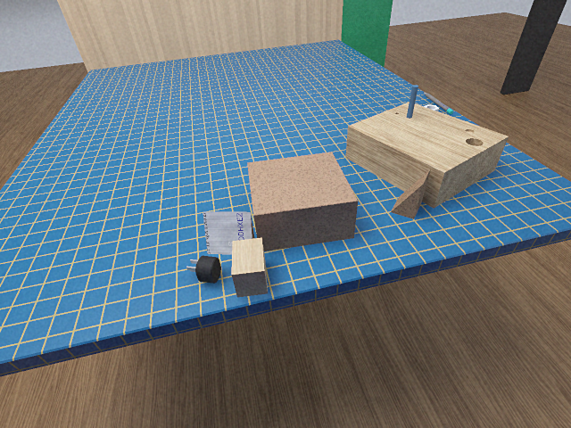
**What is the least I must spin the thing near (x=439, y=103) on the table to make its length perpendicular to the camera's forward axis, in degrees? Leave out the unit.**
81

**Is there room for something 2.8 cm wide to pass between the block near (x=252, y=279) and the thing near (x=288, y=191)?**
no

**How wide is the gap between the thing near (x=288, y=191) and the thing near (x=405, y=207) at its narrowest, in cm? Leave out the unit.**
7.9

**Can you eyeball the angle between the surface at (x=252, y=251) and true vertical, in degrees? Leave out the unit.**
90

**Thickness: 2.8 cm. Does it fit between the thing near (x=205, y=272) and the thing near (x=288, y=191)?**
yes

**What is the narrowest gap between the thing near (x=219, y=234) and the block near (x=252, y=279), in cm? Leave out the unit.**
1.4

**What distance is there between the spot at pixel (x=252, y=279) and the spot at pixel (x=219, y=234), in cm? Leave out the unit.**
10.7

